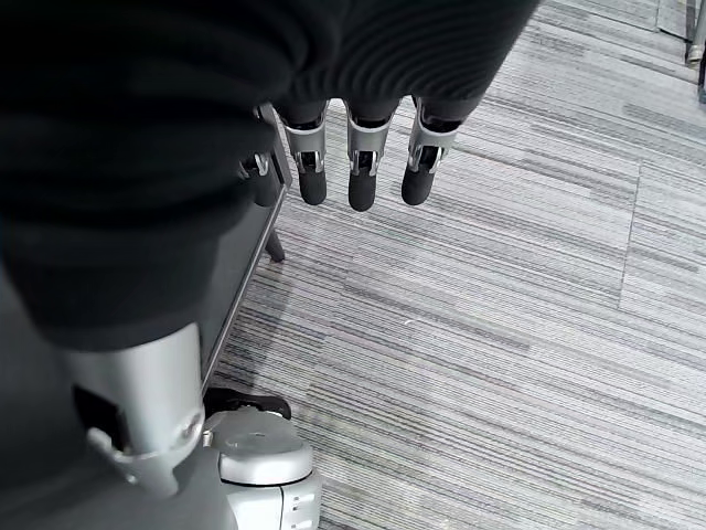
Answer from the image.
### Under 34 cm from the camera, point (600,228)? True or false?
false

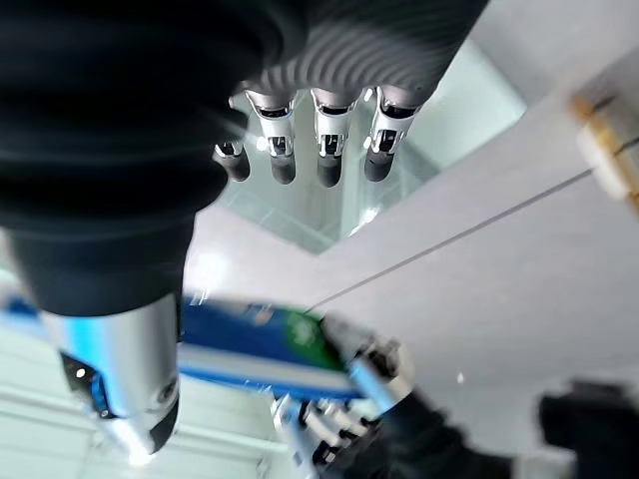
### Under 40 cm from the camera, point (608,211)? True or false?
false

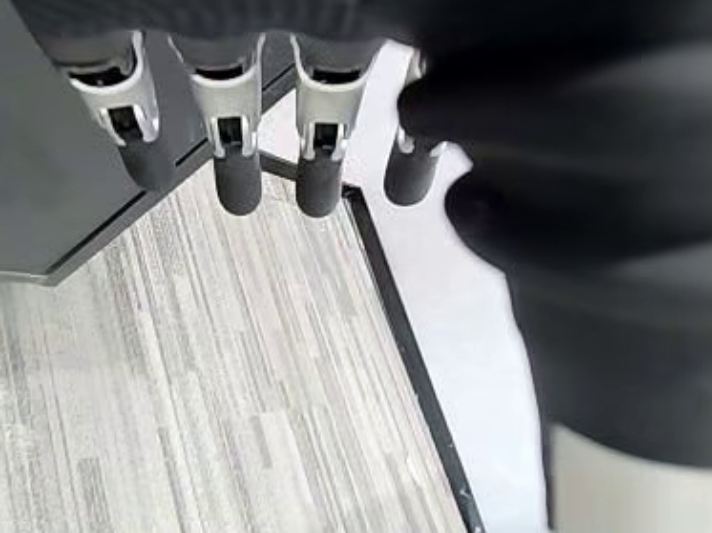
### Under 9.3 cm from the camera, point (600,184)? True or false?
true

